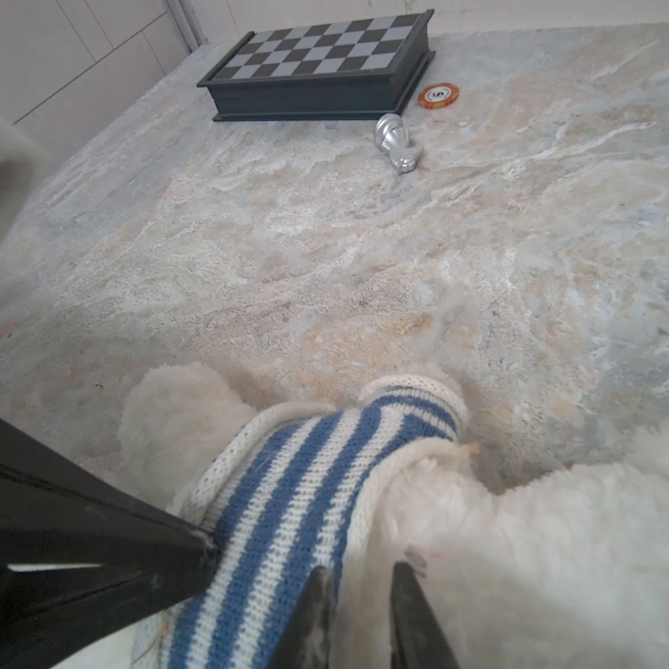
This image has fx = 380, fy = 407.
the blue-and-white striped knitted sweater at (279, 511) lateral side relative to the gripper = left
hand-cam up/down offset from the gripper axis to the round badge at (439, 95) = up: 6 inches
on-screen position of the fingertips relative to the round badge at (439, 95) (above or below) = below
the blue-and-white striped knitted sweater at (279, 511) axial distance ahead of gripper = 1 inch
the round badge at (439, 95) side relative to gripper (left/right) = right
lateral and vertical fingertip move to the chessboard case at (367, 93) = right: 1 inch, up: 6 inches
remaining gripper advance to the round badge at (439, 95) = 16 inches
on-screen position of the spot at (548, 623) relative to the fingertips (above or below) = below
